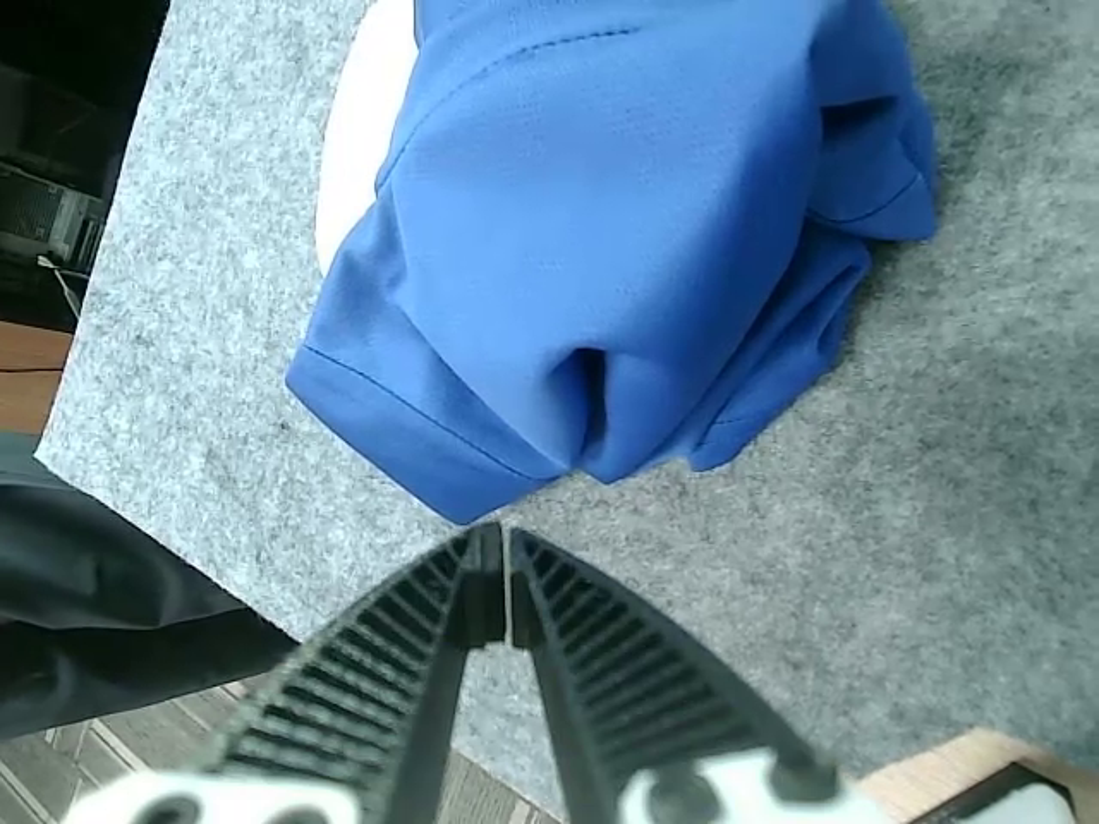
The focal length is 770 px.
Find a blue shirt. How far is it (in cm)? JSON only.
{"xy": [636, 225], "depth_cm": 14.7}
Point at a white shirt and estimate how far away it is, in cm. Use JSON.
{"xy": [363, 121], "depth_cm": 22.0}
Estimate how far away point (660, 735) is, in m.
0.08
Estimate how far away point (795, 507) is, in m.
0.23
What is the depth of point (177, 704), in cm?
127.3
